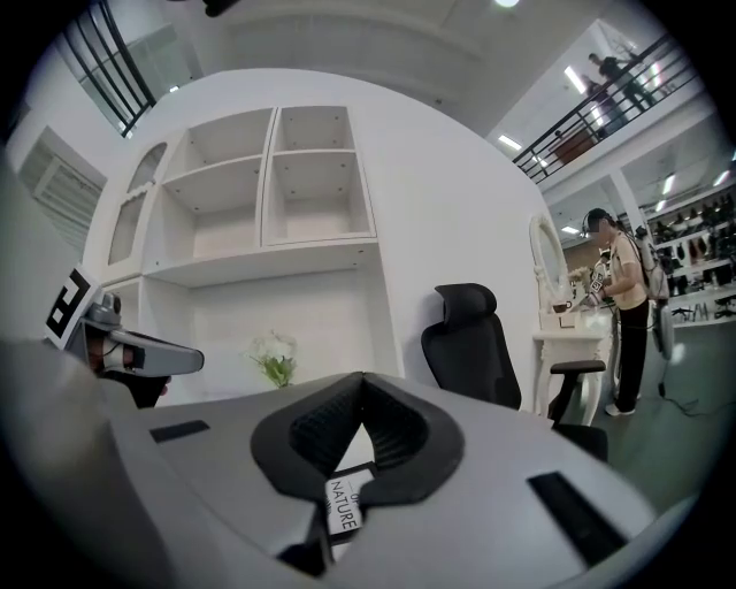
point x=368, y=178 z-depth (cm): 44.0
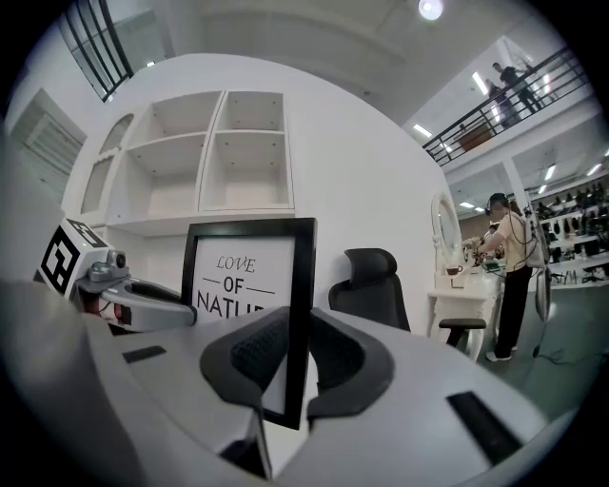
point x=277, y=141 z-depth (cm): 48.0
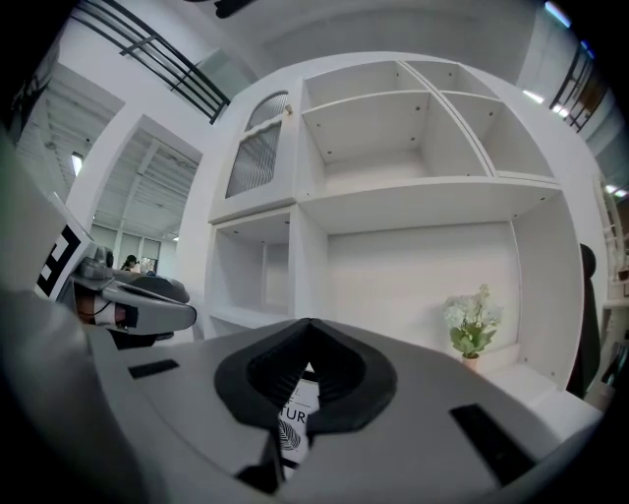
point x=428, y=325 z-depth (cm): 35.1
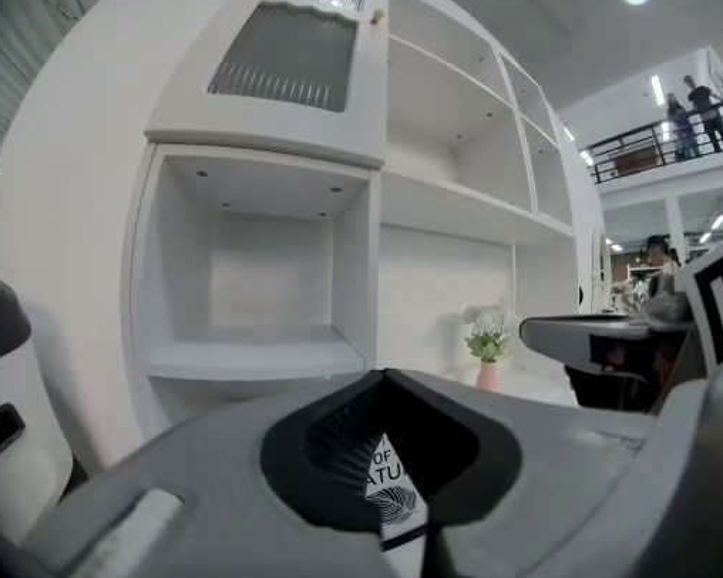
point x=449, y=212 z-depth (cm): 39.9
